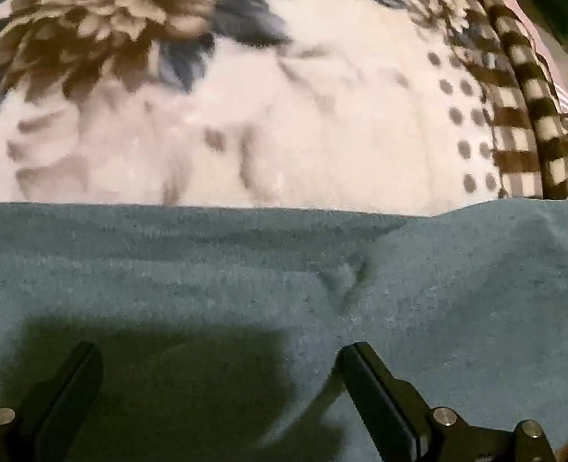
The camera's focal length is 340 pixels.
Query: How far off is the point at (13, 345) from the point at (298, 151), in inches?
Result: 6.9 inches.
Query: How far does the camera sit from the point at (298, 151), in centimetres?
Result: 17.8 centimetres.
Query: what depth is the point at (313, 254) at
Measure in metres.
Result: 0.152 metres.
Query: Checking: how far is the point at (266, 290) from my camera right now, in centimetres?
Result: 14.3 centimetres.
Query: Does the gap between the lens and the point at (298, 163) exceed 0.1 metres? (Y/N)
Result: Y.
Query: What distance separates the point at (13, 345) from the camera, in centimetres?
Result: 11.4 centimetres.
